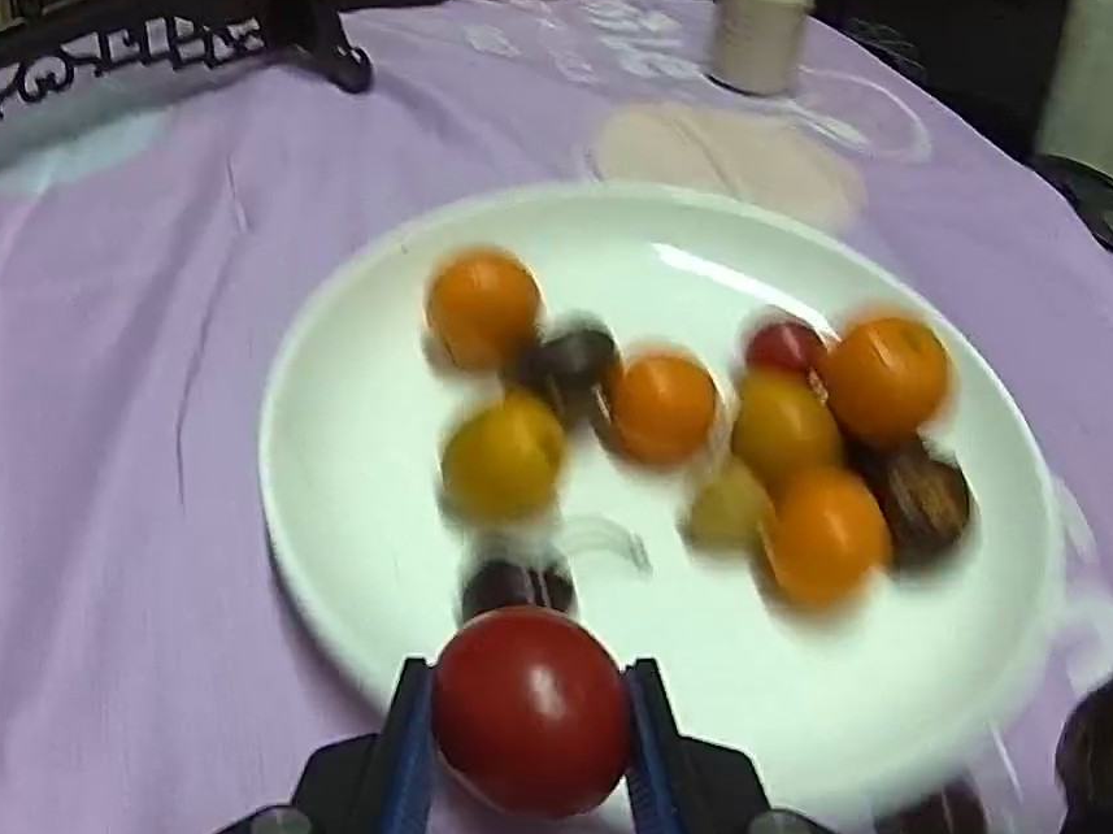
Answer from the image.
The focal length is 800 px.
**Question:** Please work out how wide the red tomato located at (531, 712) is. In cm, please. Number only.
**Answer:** 2.8

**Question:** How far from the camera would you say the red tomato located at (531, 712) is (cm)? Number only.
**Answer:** 10.5

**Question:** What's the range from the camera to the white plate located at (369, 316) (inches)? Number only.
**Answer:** 10.6

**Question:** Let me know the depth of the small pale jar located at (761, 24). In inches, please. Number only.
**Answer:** 17.7

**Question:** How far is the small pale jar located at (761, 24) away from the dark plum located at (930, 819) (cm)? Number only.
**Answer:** 47.7

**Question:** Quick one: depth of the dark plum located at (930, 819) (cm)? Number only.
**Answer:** 17.2

